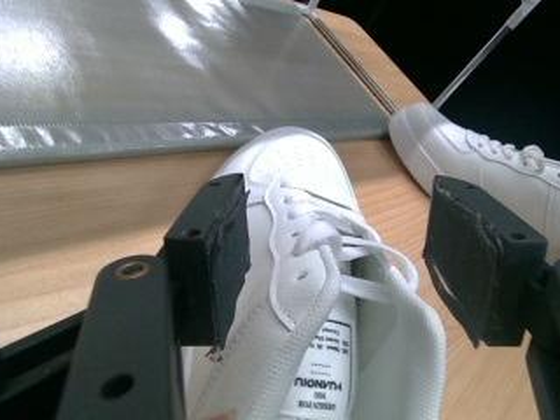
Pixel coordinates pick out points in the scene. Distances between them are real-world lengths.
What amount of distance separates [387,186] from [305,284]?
0.919 feet

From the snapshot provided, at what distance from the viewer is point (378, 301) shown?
18.1cm

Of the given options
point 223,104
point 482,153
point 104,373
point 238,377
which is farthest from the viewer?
point 482,153

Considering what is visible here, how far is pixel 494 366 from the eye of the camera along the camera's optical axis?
29.3 cm

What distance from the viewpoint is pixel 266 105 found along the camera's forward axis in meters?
0.365

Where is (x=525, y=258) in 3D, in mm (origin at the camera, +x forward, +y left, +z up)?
(72, -50, -10)

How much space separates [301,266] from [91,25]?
0.290m

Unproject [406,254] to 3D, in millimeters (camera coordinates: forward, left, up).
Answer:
(329, -113, -40)

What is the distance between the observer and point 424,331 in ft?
0.440

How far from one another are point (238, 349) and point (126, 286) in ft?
0.215

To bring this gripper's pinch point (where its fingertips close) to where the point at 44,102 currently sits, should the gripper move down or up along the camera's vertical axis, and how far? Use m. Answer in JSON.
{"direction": "up", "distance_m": 0.074}

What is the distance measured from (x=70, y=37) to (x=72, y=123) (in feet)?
0.300

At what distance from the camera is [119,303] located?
67mm

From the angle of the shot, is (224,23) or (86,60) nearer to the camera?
(86,60)

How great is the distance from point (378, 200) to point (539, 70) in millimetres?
974

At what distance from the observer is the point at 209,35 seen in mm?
392

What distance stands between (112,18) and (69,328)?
0.333 m

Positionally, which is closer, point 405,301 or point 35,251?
point 405,301

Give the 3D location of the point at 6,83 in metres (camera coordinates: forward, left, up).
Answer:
(0.243, 0.163, 0.076)

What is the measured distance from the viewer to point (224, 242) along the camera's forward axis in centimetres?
8.8

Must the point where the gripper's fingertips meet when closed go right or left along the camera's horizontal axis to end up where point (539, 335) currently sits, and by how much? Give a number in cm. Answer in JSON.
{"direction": "right", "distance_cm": 3.1}

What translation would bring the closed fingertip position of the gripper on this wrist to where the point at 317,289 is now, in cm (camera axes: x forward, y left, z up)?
(1.3, 0.8, -1.9)

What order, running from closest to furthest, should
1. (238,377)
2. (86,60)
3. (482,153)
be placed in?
(238,377) → (86,60) → (482,153)

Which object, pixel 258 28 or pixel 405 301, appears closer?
pixel 405 301

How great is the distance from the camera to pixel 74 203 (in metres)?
0.217

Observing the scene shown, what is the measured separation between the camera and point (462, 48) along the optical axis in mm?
1143

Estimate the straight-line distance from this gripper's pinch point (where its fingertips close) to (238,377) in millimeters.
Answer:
57
